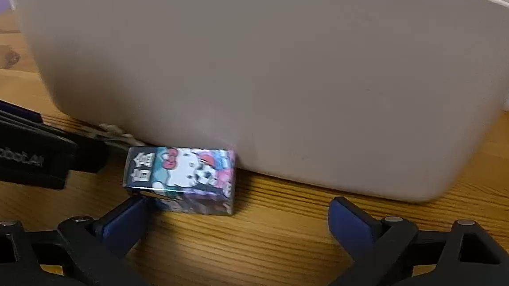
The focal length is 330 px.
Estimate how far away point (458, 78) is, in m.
0.10
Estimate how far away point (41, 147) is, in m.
0.10
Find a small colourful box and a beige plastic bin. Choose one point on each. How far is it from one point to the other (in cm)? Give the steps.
Small colourful box: at (194, 180), depth ≈ 14.7 cm
Beige plastic bin: at (351, 54), depth ≈ 10.4 cm
Difference across the image ≈ 7.6 cm
Depth difference = 14.7 - 10.4 = 4.3 cm
Distance = √(difference across the image² + depth difference²) = √(7.6² + 4.3²) = 8.7 cm
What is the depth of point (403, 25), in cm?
9.1
